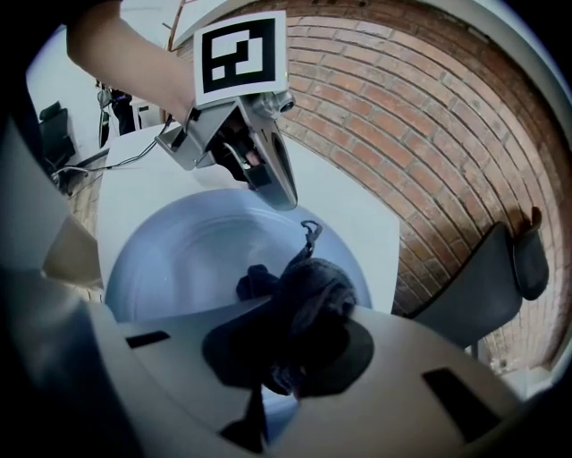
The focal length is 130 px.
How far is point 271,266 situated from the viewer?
0.163m

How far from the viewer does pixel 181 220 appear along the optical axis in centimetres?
12.7

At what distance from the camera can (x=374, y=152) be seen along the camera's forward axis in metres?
0.352

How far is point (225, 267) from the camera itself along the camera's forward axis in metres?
0.145

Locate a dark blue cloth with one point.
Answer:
(309, 300)

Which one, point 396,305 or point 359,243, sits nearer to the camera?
point 359,243

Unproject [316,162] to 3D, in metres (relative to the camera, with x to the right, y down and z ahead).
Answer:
(0.092, -0.220, 0.425)

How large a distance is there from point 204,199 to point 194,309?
12.4 cm

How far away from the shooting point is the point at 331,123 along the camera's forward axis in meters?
0.388

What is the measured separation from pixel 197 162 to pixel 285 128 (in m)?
0.519

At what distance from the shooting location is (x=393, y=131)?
0.287m

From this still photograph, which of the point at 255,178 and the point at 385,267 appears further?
the point at 385,267

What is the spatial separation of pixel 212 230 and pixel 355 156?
1.524ft

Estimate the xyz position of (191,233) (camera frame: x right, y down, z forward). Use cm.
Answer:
(-11.5, 0.7, 13.9)

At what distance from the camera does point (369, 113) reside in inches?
11.81

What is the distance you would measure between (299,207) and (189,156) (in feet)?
0.479

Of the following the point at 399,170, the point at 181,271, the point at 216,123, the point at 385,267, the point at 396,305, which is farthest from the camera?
the point at 396,305

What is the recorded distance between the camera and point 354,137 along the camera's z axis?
366mm
